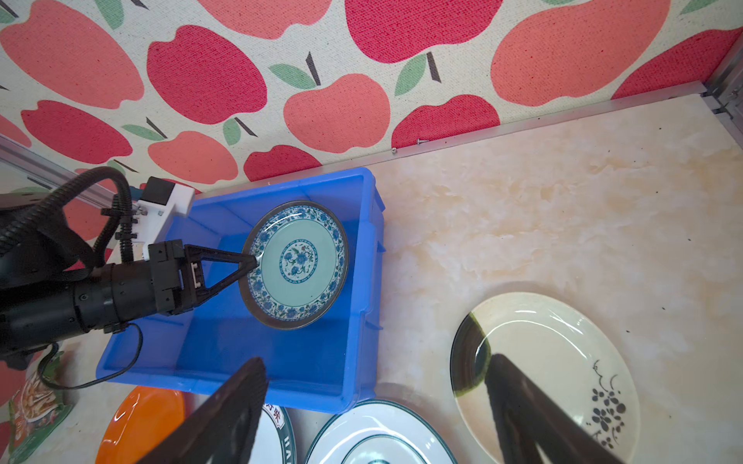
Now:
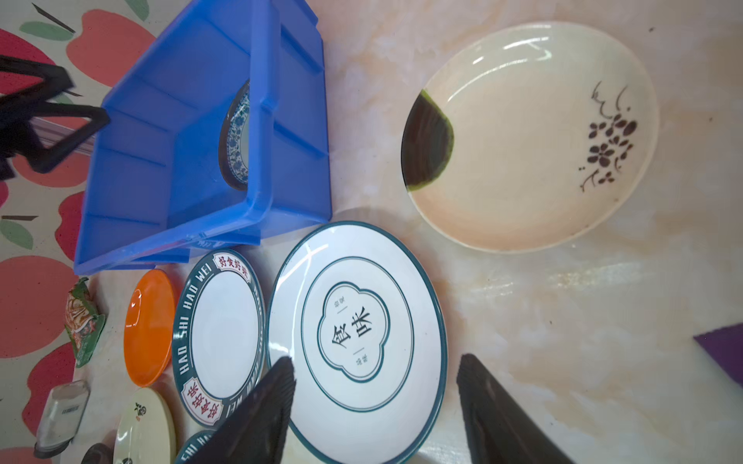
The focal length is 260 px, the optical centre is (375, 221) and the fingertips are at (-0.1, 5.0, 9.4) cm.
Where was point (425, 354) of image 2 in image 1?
out of view
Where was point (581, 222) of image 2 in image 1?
out of view
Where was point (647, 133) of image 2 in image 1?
[634, 421]
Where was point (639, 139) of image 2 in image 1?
[628, 421]
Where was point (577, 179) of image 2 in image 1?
[585, 431]
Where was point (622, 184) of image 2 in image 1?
[618, 454]
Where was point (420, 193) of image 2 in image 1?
[463, 399]
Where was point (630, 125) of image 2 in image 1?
[621, 405]
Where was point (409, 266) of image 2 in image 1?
[447, 461]
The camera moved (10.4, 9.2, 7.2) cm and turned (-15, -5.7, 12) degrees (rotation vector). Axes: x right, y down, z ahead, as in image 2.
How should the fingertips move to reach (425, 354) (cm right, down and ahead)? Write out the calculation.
Match in image 1: out of view, so can't triangulate
Depth by eye ≈ 19.1 cm
Right of the camera ≈ 3.7 cm
Down from the camera ≈ 9.1 cm
From the fingertips = (right, down, depth) − fingertips = (3.7, 9.1, 19.1) − (-0.1, 5.0, 9.4) = (3.8, 4.1, 9.7) cm
Between the fingers? no
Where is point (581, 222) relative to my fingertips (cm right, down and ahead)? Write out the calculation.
Match in image 1: out of view, so can't triangulate
Depth by eye ≈ 15.4 cm
Right of the camera = (x − centre x) × depth / focal length = (581 − 375) × 15.4 / 260 = 12.2 cm
Down from the camera = (y − centre y) × depth / focal length = (222 − 221) × 15.4 / 260 = 0.1 cm
From the fingertips = (right, down, depth) − fingertips = (12.2, 0.1, 15.4) − (-0.1, 5.0, 9.4) = (12.3, -4.9, 6.0) cm
Between the fingers? no
